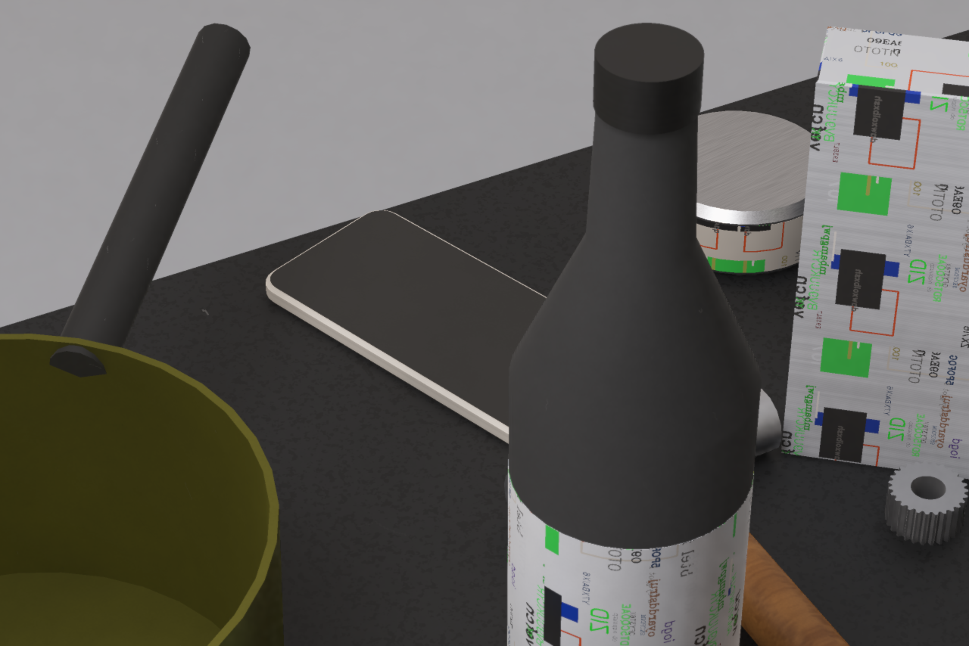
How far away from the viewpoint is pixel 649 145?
697 millimetres

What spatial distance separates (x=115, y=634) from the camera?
0.935m

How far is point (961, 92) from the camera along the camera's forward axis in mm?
901

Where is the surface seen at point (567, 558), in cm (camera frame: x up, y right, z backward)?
(-7.1, 2.5, -77.0)

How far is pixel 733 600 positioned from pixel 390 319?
1.022ft

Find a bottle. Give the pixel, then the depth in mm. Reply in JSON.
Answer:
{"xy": [634, 390], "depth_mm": 731}

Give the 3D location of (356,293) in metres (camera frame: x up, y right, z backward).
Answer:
(0.013, -0.054, -1.087)

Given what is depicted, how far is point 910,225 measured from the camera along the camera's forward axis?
36.87 inches

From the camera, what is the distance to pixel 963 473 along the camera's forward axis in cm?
100.4

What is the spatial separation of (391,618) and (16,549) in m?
0.143

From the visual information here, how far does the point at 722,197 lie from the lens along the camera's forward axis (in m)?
1.096

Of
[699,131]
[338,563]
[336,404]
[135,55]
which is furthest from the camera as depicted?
[135,55]

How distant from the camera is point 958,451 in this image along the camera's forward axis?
3.274ft

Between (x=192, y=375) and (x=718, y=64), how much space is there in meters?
1.580

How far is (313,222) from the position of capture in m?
2.362

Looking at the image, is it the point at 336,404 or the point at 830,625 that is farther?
the point at 336,404

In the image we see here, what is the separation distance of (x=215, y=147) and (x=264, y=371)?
1.420m

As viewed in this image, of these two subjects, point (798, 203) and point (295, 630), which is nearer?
point (295, 630)
